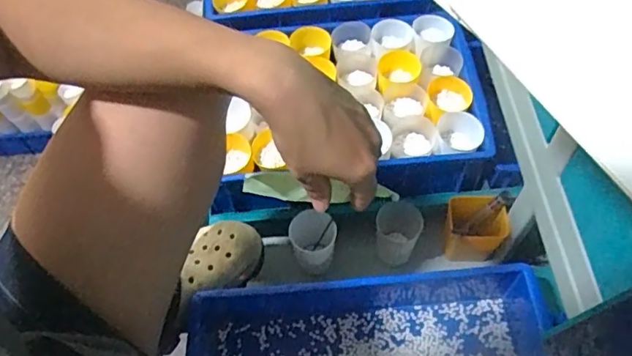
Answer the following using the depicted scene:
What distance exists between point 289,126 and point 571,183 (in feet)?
1.140

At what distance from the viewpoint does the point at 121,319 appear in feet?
1.402

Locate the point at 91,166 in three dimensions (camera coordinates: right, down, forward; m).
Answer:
(-0.166, -0.008, 0.395)

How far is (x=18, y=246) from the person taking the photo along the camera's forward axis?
421mm

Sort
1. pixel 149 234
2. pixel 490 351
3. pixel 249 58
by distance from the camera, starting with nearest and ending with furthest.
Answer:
pixel 249 58, pixel 149 234, pixel 490 351

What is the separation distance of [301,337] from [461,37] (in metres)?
0.493

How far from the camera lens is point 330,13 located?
2.817ft

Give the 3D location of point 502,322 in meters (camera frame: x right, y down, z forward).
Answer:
(0.239, 0.184, 0.684)

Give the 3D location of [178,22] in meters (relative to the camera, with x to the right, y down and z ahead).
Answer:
(-0.086, -0.097, 0.335)

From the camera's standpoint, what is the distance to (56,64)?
1.132 feet

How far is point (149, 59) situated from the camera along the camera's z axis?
333mm

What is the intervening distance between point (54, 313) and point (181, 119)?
18.5cm

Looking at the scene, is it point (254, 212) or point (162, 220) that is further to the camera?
point (254, 212)

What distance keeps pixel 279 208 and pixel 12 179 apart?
1.113m

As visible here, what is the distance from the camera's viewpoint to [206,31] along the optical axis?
33.3 centimetres

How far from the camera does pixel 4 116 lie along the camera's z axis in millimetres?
1394

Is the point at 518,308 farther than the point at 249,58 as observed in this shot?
Yes

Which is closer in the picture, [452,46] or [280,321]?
[280,321]

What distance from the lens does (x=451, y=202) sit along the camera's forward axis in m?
0.738

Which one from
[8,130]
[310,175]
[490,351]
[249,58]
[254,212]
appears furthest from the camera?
[8,130]

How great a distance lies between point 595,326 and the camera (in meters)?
0.397

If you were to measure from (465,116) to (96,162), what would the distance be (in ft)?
1.658

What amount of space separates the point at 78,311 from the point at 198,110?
189mm
